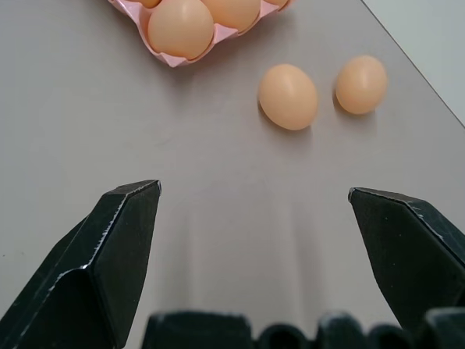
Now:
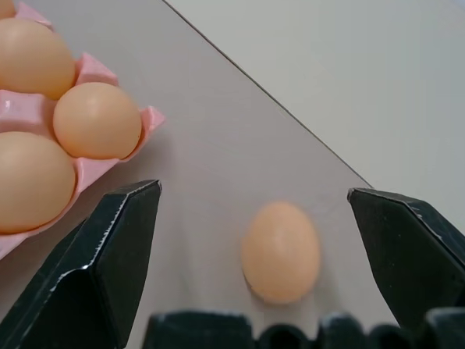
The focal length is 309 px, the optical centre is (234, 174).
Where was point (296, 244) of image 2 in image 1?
[375, 75]
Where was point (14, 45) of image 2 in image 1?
out of view
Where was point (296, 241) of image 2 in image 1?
[376, 73]
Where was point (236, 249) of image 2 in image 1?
[331, 83]
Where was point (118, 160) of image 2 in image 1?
[275, 6]
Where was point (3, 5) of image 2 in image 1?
out of view
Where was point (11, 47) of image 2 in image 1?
out of view
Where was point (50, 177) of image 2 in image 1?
[248, 0]
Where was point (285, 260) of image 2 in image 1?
[367, 82]
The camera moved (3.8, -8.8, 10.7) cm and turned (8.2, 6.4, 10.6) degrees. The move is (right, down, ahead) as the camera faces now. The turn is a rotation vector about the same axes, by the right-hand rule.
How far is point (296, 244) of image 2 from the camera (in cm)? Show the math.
Same point in image 1: (375, 75)
Lens distortion: small
Corrected for the turn = (375, 75) rotated by (-8.2, -6.4, -10.6) degrees = (316, 106)
Disparity in y = 106 − 244 = -138 px
Pixels from centre = 106 − 174 = -68 px
Depth = (focal length × move down − pixels from centre × move ahead) ÷ disparity = (309 × (-8.8) − (-68) × 10.7) ÷ (-138) = (-2719.2 − (-727.6)) ÷ (-138) = -1991.6 ÷ (-138) = 14.4 cm
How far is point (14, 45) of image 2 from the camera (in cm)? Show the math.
Same point in image 1: out of view, so can't triangulate
Estimated depth ≈ 14.3 cm
